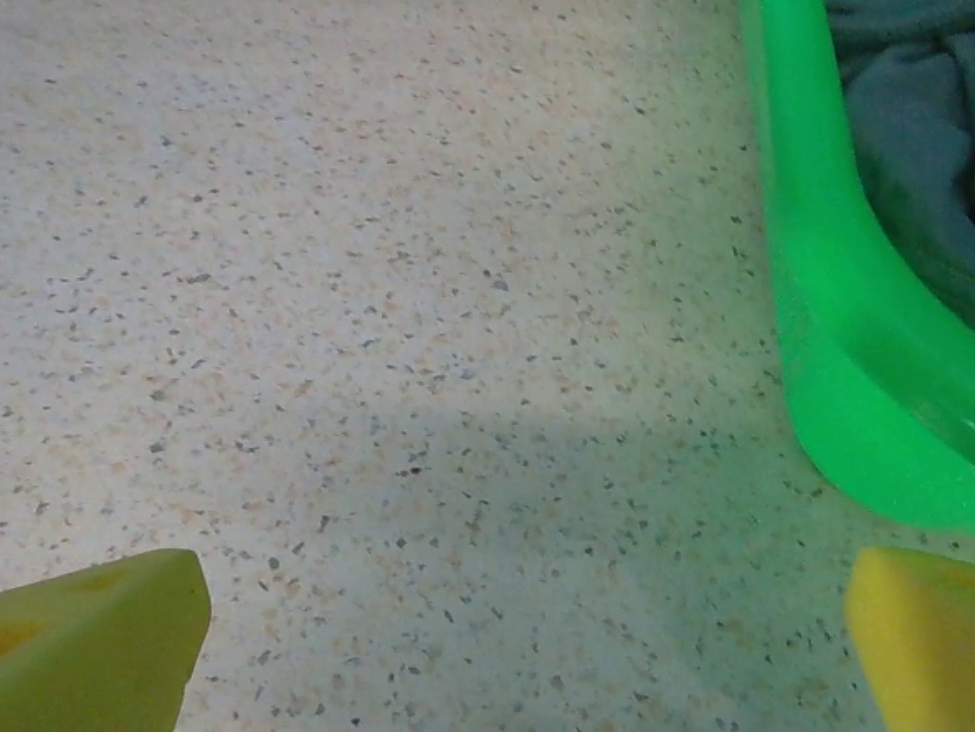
Question: Where's the black cloth at (932, 17) relative to the claw, left or right?
Answer: right

Question: How far must I push the gripper forward so the fingertips line up with the black cloth at (932, 17)?
Answer: ~0.174 metres

